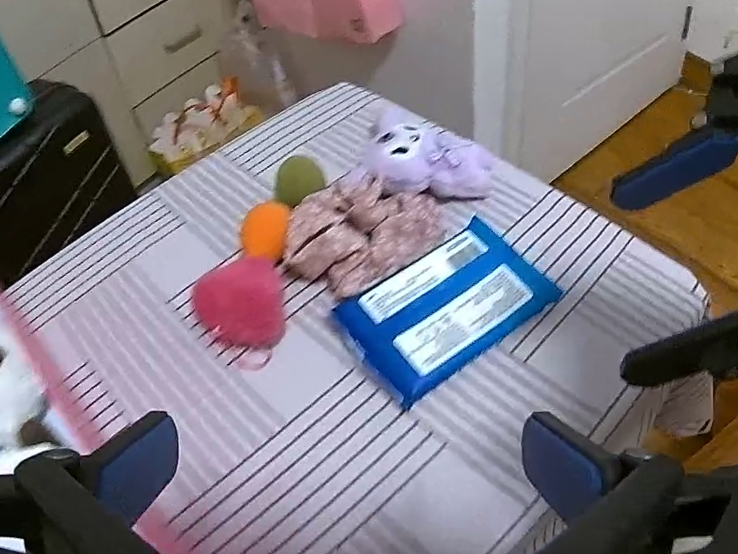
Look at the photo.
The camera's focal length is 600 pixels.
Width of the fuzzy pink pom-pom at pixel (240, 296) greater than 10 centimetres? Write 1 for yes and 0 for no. 0
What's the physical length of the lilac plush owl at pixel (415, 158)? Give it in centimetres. Approximately 9.5 centimetres.
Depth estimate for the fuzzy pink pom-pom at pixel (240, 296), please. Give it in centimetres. I'd say 36.1 centimetres.
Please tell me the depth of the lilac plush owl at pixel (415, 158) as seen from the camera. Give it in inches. I'd estimate 16.7 inches.
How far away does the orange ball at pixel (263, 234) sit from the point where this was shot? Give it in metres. About 0.395 metres.
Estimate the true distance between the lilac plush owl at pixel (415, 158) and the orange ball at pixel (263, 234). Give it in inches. Roughly 4.8 inches in a straight line.
